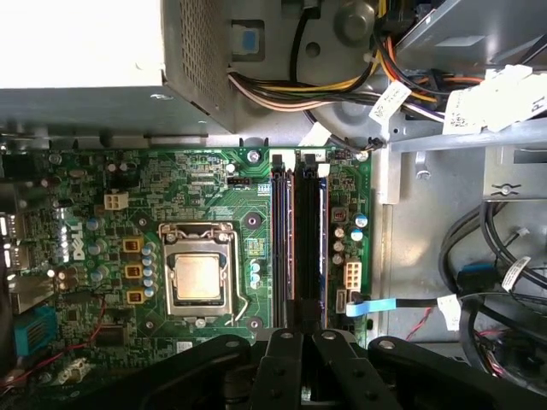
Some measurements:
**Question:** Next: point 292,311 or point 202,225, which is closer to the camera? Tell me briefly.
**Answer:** Point 292,311, it seems.

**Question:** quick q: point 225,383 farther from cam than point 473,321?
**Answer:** no

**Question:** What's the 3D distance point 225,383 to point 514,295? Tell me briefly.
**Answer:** Roughly 19.0 cm.

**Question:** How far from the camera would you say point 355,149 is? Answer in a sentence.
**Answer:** I'd say 21.9 cm.

